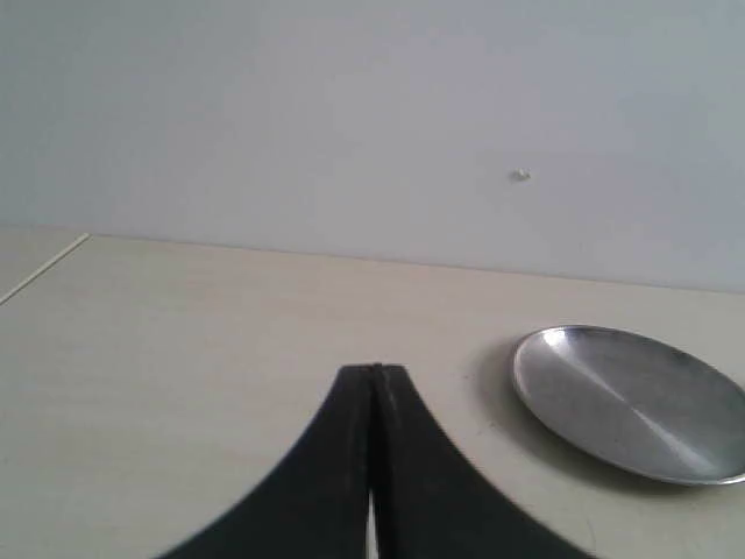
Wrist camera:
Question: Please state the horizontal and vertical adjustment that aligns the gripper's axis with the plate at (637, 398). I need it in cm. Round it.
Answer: Shift 22 centimeters right and 21 centimeters down.

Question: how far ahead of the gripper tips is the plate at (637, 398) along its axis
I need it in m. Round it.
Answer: Estimated 0.31 meters.

